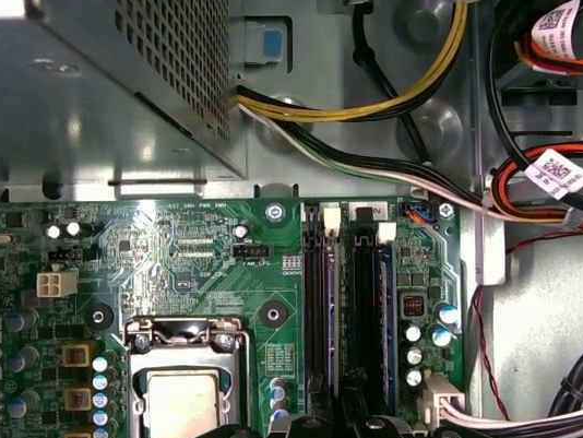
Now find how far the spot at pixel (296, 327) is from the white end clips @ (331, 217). 50 mm
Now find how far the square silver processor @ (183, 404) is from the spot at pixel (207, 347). 25 mm
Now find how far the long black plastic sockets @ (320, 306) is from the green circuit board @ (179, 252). 65 mm
